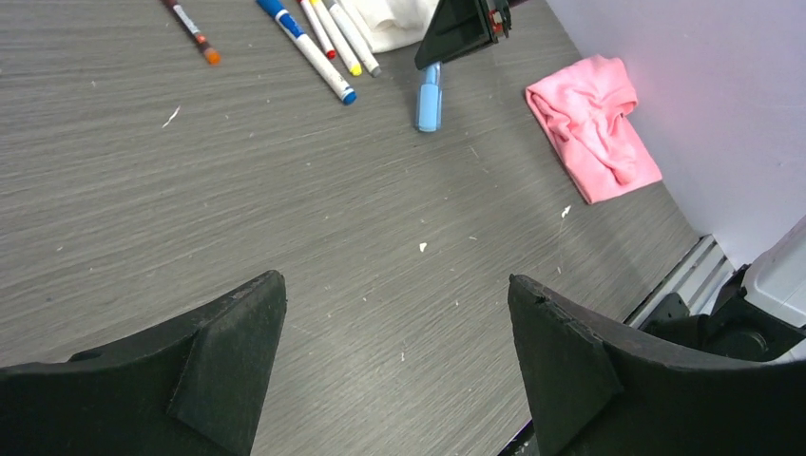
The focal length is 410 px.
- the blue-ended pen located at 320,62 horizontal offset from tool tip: Left: 7.9cm.
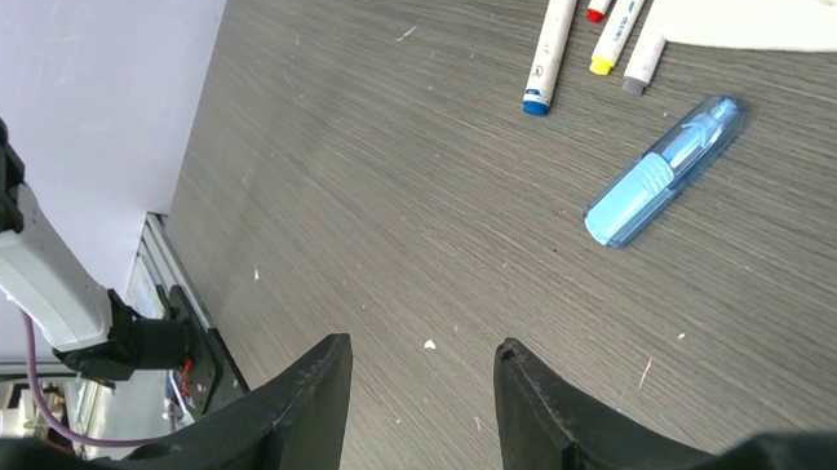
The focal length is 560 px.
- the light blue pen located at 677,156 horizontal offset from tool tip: Right: 11.6cm.
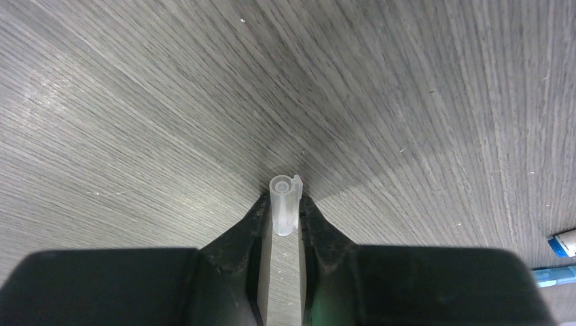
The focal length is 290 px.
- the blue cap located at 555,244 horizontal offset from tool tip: Right: 19.4cm.
